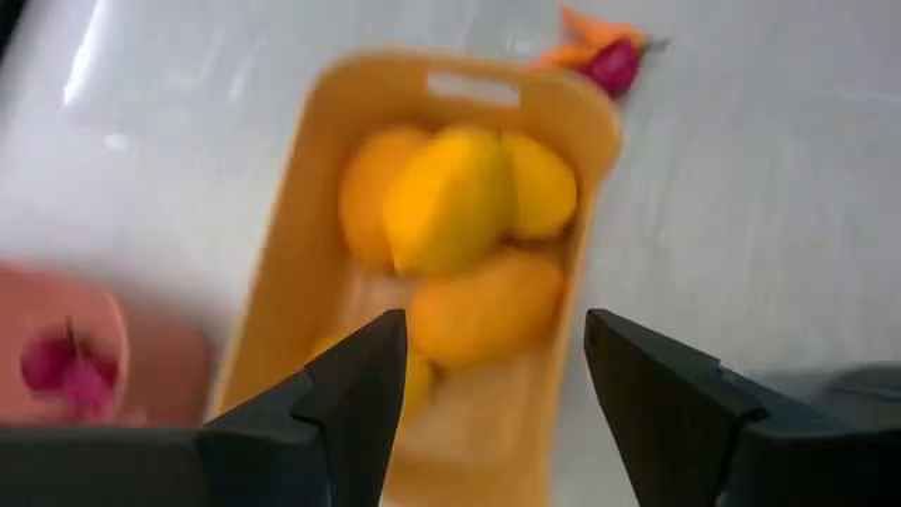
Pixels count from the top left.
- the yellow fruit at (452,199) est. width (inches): 2.2
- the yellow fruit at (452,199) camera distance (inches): 7.3
